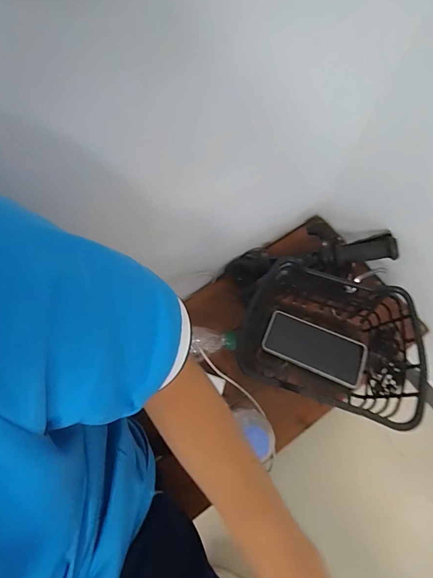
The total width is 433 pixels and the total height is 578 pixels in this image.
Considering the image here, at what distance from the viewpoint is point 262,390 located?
59.8 cm

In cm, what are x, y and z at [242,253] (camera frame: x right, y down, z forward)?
(4.8, -7.3, 64.6)

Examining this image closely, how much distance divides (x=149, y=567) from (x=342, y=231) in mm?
601

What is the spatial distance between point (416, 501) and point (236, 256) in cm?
56.0

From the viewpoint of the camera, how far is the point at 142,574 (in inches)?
15.17

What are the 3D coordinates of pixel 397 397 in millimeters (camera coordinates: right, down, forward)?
(251, 147, 504)

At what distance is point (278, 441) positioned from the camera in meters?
0.592

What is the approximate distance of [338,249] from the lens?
592 mm

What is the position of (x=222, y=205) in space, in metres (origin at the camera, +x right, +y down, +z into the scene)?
(0.007, -0.119, 0.460)

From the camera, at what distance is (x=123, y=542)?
371 millimetres

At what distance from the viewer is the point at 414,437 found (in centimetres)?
71.0

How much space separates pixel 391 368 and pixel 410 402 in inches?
2.48

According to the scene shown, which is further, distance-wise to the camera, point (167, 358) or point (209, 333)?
point (209, 333)

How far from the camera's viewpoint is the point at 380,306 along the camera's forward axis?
22.97 inches

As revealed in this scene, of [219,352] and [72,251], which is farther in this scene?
[219,352]

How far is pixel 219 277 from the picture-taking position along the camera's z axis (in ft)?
2.180

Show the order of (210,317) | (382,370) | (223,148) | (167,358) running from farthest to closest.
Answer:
(210,317), (382,370), (223,148), (167,358)

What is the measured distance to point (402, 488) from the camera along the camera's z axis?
2.278 ft

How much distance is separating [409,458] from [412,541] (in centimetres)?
13.5

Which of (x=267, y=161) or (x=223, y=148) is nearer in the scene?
(x=223, y=148)

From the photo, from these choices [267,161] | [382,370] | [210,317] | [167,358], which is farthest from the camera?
[210,317]

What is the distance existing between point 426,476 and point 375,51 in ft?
2.374

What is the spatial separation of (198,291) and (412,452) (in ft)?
1.679
